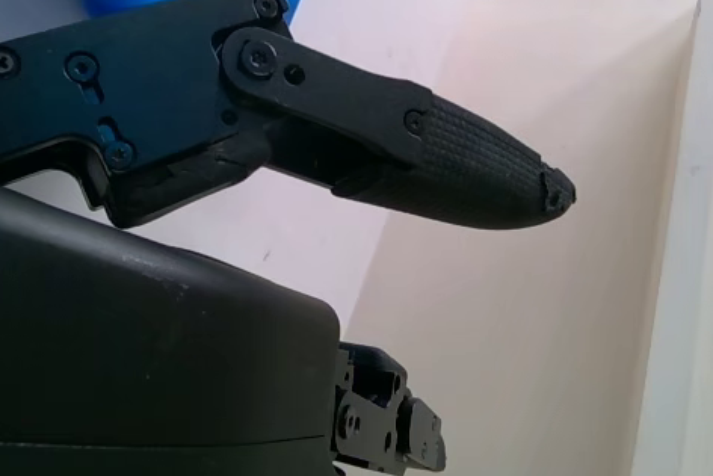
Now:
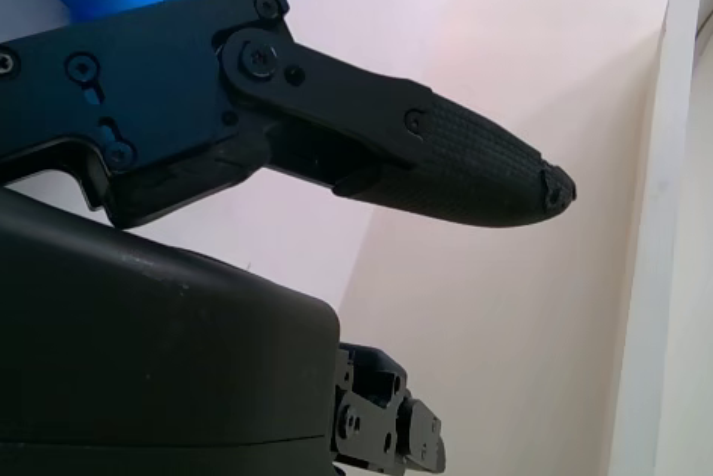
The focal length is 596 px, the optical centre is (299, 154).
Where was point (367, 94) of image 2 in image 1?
on the gripper
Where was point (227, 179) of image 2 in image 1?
on the gripper
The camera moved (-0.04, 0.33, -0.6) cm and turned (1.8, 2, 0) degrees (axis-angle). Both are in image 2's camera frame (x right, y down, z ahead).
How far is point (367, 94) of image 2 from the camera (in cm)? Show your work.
Match in image 1: it moves with the camera, so can't triangulate
Depth by eye ~ 9.0 cm
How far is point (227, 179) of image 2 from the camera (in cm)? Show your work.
Match in image 1: it moves with the camera, so can't triangulate
Depth by eye ~ 8.4 cm
